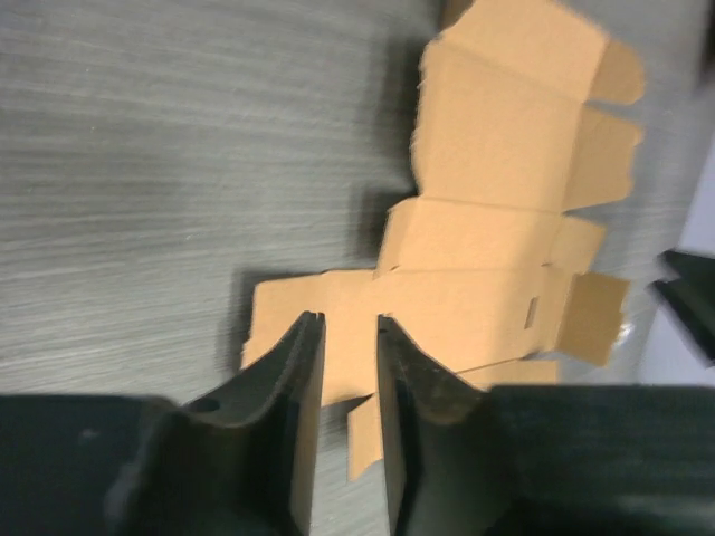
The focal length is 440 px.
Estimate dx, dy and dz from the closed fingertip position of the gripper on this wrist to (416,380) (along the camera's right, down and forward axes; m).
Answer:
(0.015, 0.004, -0.061)

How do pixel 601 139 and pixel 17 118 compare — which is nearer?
pixel 17 118

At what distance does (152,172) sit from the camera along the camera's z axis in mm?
182

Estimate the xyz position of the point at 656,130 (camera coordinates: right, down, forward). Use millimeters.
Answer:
(305, -144, 445)

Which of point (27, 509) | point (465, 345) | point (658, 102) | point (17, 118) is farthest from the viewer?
point (658, 102)

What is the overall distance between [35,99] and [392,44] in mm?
166

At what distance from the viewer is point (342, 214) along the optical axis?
246 mm

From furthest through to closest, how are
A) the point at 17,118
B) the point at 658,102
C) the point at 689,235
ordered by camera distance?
1. the point at 689,235
2. the point at 658,102
3. the point at 17,118

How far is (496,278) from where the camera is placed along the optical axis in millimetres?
353

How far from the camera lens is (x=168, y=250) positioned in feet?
0.641

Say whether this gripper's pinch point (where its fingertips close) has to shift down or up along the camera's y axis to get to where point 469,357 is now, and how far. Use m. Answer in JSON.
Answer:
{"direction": "down", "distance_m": 0.054}

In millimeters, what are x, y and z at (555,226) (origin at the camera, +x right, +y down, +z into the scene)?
(173, -39, 384)

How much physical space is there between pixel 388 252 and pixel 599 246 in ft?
0.946

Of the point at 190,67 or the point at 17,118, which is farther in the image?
the point at 190,67

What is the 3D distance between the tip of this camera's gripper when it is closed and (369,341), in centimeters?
14.1

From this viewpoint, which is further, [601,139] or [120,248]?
[601,139]

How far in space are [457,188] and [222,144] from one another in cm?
16.1

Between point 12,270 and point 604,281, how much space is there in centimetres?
42.6

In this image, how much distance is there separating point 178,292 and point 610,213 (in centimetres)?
41.7

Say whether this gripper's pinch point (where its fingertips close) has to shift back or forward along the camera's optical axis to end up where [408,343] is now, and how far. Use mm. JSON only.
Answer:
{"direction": "back", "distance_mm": 36}

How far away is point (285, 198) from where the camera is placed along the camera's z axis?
22.2cm

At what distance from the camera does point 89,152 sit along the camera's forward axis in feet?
0.548

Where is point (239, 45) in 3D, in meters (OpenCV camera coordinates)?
(-0.051, -0.097, 0.188)

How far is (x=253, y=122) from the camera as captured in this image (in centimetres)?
20.1

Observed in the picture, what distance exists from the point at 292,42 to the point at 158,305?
0.135 metres

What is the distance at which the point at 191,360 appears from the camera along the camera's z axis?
0.713ft

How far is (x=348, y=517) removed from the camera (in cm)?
33.0
